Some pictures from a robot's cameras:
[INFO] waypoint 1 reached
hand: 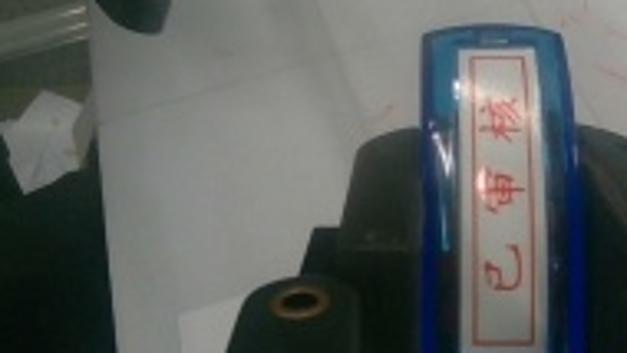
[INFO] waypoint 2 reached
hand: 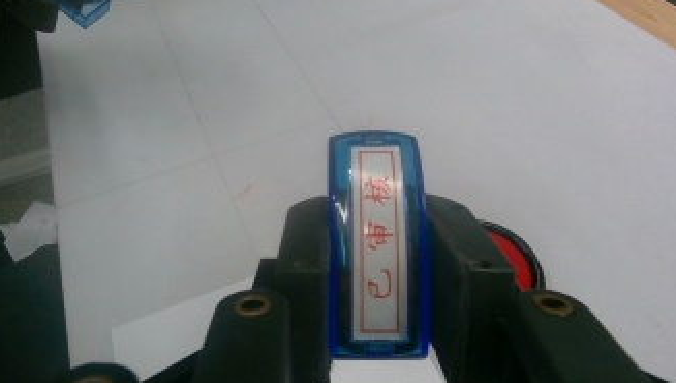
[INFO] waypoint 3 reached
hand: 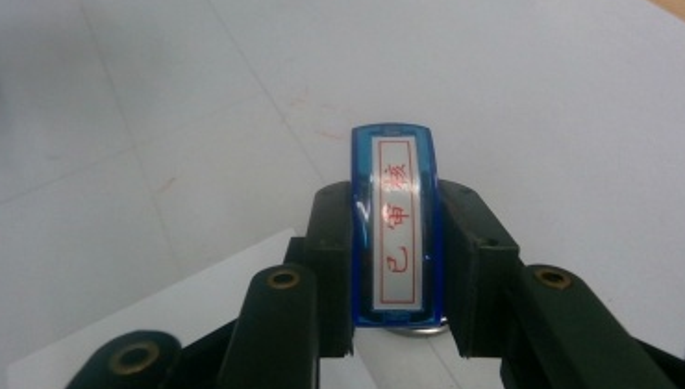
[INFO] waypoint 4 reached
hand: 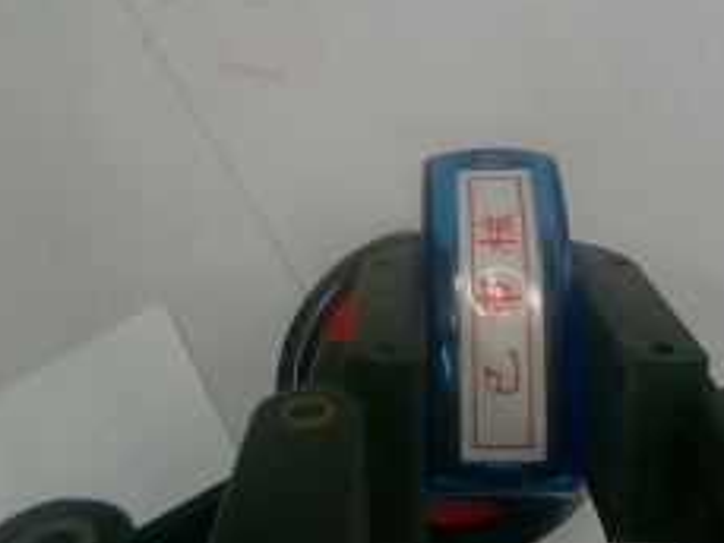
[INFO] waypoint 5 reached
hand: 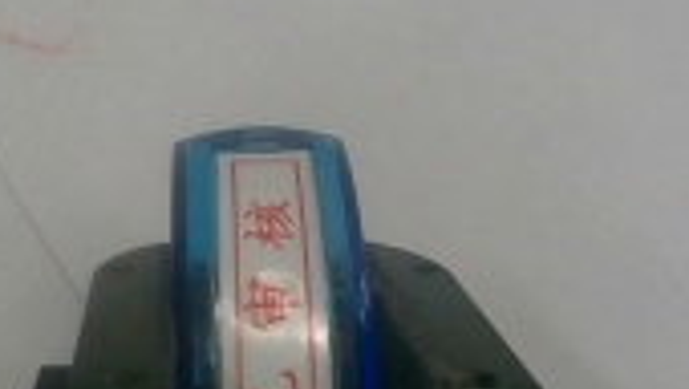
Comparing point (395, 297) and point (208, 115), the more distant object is point (208, 115).
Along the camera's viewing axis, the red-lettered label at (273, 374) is 8.6 cm out.
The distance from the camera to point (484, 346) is 8.4 cm.
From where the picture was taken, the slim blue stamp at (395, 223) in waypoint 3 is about 9.1 cm away.
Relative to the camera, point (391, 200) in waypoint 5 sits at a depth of 17.1 cm.
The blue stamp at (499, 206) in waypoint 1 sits 8.9 cm from the camera.
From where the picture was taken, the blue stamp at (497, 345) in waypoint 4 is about 8.7 cm away.
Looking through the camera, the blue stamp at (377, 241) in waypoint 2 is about 9.1 cm away.
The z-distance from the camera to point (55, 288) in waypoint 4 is 17.2 cm.
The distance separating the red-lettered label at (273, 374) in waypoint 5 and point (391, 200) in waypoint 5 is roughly 8.8 cm.
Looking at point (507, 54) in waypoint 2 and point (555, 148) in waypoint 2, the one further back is point (507, 54) in waypoint 2.
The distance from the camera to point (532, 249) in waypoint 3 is 20.9 cm.
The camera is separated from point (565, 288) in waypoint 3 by 6.7 cm.
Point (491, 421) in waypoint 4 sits 8.6 cm from the camera.
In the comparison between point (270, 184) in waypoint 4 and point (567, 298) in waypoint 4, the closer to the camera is point (567, 298) in waypoint 4.
